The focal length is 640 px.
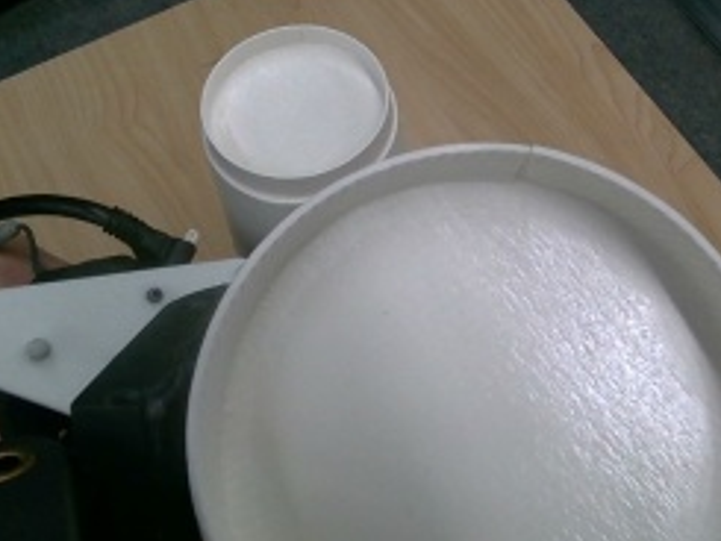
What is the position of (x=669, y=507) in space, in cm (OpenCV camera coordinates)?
(3.5, 2.7, 6.9)

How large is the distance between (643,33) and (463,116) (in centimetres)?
101.0

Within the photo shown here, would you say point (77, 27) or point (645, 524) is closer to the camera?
point (645, 524)

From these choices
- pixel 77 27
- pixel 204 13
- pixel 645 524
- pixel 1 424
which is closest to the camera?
pixel 645 524

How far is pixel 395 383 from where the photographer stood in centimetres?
7.4

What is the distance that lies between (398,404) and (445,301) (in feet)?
0.045

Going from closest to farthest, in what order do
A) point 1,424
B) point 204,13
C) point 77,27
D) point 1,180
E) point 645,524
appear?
point 645,524 < point 1,424 < point 1,180 < point 204,13 < point 77,27

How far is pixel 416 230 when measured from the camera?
79mm

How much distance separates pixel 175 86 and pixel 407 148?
0.634ft

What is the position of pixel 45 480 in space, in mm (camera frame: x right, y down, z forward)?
(-31, 21, 64)

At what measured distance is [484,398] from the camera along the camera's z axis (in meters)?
0.073

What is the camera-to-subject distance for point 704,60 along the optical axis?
4.089ft

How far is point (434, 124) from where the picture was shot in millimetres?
487

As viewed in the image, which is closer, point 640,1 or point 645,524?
point 645,524

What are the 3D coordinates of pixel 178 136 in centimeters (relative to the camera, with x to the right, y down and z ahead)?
(-13.8, -10.2, 50.2)

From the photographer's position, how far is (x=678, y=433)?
0.071 metres

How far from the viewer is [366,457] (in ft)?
0.236

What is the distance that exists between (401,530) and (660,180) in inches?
17.71

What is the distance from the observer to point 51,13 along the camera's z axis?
1.311m

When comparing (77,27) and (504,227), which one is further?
(77,27)

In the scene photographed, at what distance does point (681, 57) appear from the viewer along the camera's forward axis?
1.253 m

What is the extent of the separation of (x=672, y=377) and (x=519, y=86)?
45.8cm
